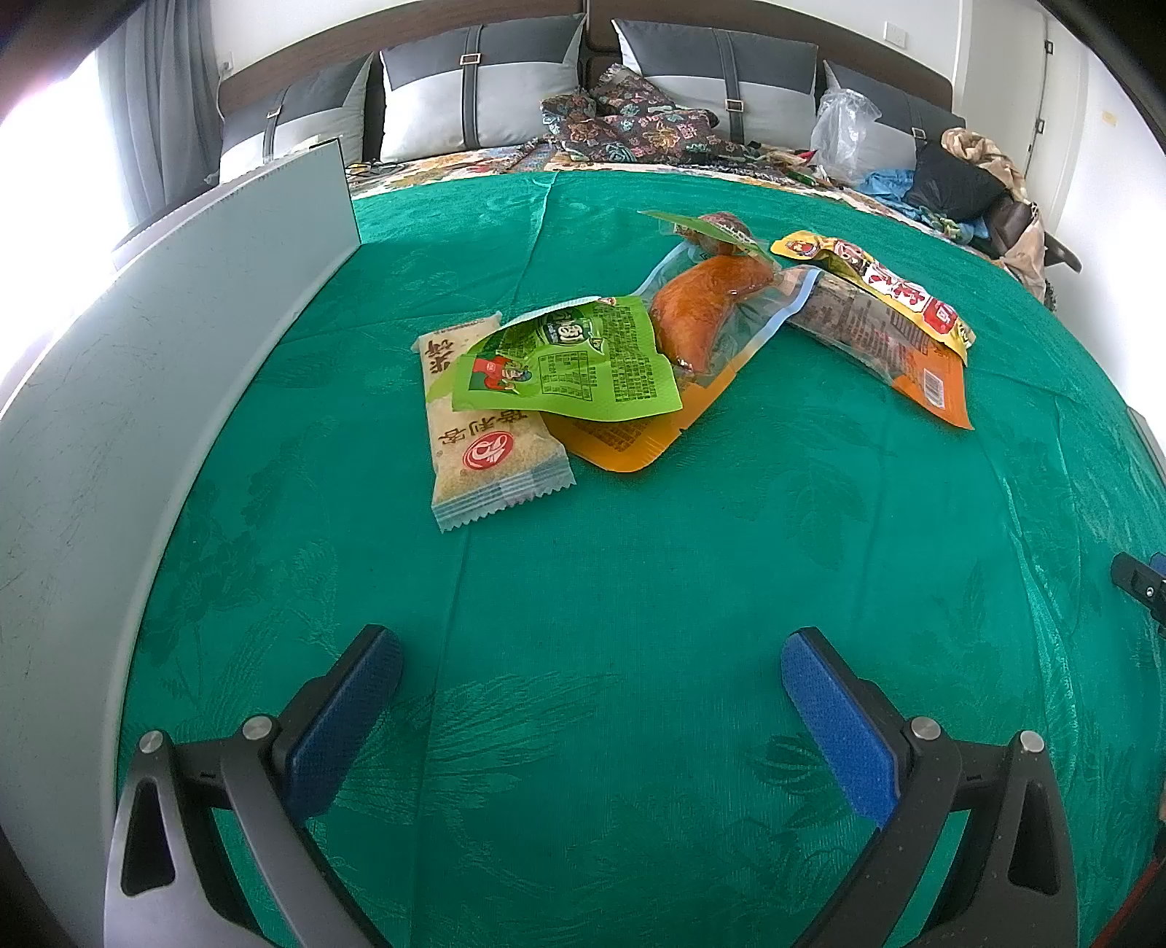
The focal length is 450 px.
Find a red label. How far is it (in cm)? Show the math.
Position in the image: (492, 445)
Opposite edges: (465, 465), (511, 435)
Size in pixels = √((511 - 465)² + (465 - 435)²) = 55 px
Real size ≈ 1.6 cm
Depth = focal length · real size / size in pixels = 450 · 1.6 / 55 = 13.1 cm
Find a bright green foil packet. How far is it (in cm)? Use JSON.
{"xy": [589, 360], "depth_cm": 14.8}
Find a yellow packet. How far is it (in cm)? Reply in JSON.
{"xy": [844, 258], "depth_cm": 23.5}
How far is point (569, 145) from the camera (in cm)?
68.6
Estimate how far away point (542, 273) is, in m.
0.231
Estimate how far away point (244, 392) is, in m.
0.179
